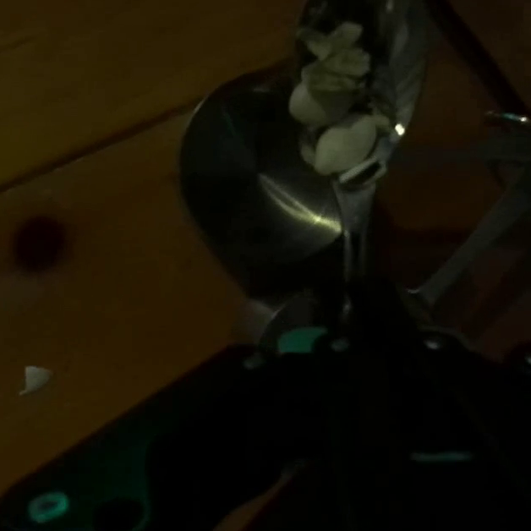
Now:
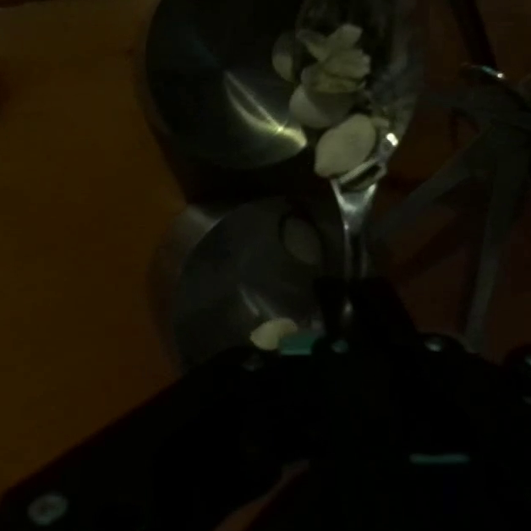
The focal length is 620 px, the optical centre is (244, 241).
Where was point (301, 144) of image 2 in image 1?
[337, 230]
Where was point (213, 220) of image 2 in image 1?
[275, 309]
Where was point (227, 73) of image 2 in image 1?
[261, 175]
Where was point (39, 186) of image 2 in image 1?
[114, 311]
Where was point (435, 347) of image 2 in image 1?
on the gripper
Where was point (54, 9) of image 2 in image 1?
[100, 157]
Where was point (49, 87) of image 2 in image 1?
[108, 224]
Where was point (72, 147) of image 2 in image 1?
[137, 271]
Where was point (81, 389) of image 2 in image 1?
hidden
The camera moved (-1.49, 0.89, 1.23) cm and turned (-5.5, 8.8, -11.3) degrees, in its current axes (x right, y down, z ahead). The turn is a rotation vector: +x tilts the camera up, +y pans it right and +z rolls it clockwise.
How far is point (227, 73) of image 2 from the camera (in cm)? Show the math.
Match in image 1: (261, 175)
Lens distortion: small
Corrected for the turn = (261, 175) rotated by (5.5, -8.8, 11.3) degrees = (184, 109)
Shift in x = 184 - 227 = -43 px
Pixels from centre = 184 - 244 = -60 px
Depth = (focal length × move right - pixels from centre × move ahead) / shift = (620 × (-1.49) - (-60) × 1.23) / (-43) = (-923.8 - (-73.8)) / (-43) = -850 / (-43) = 19.8 cm
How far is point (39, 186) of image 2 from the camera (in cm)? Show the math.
Match in image 1: (114, 311)
Lens distortion: small
Corrected for the turn = (114, 311) rotated by (5.5, -8.8, 11.3) degrees = (6, 216)
Shift in x = 6 - 39 = -33 px
Pixels from centre = 6 - 244 = -238 px
Depth = (focal length × move right - pixels from centre × move ahead) / shift = (620 × (-1.49) - (-238) × 1.23) / (-33) = (-923.8 - (-292.74)) / (-33) = -631.06 / (-33) = 19.1 cm
